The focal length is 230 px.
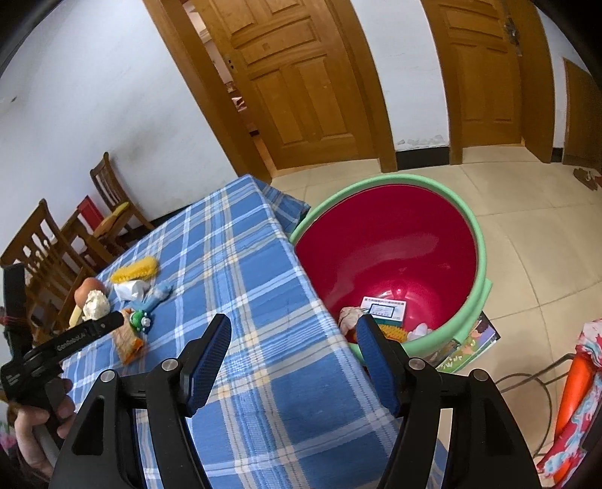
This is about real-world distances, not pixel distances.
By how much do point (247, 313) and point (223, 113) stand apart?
1359 mm

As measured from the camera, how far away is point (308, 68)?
41.32 inches

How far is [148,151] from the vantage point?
1300 millimetres

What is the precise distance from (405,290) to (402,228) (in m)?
0.159

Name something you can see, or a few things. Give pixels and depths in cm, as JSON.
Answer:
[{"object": "red bin", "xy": [391, 241], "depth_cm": 36.8}]

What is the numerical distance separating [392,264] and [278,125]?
4.689ft

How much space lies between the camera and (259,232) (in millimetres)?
297

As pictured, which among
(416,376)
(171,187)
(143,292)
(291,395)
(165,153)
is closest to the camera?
(416,376)

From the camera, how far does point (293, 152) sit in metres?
1.573

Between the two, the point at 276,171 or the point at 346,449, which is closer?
the point at 346,449

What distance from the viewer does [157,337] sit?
233 mm

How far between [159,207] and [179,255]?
1.738 meters

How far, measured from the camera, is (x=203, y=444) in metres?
0.134

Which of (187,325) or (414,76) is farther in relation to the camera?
(414,76)

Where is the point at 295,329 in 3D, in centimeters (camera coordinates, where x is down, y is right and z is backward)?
(5.9, -0.1, -18.6)

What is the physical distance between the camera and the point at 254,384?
0.163 m

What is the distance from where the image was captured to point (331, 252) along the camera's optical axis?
0.364 metres

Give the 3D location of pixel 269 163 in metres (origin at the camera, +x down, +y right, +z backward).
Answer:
(-0.762, -0.212, -1.769)
